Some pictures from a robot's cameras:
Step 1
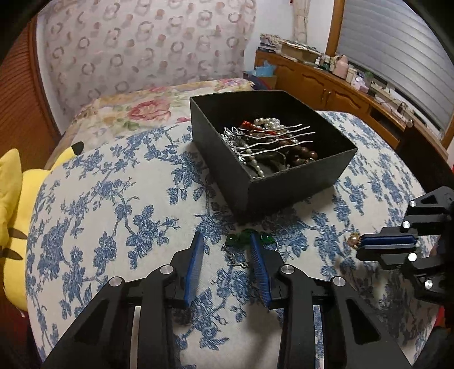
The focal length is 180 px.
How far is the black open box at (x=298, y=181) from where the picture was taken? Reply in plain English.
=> The black open box at (x=298, y=181) sits 12.0 centimetres from the camera.
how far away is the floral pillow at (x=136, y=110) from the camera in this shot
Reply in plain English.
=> Seen from the camera, the floral pillow at (x=136, y=110) lies at a depth of 83.2 centimetres.
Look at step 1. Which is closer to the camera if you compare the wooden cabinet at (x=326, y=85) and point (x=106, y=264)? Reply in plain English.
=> Of the wooden cabinet at (x=326, y=85) and point (x=106, y=264), the lower depth value goes to point (x=106, y=264).
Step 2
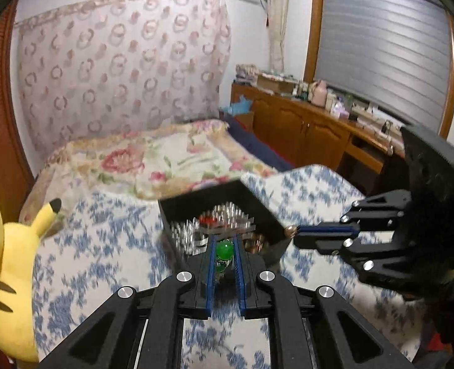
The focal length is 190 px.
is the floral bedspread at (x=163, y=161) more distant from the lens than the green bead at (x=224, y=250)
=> yes
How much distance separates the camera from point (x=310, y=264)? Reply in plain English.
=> The camera is separated from point (x=310, y=264) by 24.2 centimetres.
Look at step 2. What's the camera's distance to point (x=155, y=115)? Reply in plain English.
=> The distance from the camera to point (x=155, y=115) is 186.9 centimetres.
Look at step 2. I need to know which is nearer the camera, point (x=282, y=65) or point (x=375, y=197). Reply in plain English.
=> Comparing point (x=282, y=65) and point (x=375, y=197), the smaller distance from the camera belongs to point (x=375, y=197).
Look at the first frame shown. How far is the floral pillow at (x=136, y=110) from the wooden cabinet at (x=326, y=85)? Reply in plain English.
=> The 3D distance between the floral pillow at (x=136, y=110) and the wooden cabinet at (x=326, y=85) comes to 144.3 centimetres.
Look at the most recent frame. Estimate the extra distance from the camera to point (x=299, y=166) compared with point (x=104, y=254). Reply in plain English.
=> Seen from the camera, point (x=299, y=166) lies further off than point (x=104, y=254) by about 138.3 centimetres.
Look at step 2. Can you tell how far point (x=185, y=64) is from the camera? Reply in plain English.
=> By my estimate, point (x=185, y=64) is 168.3 centimetres from the camera.
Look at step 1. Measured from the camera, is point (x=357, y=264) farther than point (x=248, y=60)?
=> no
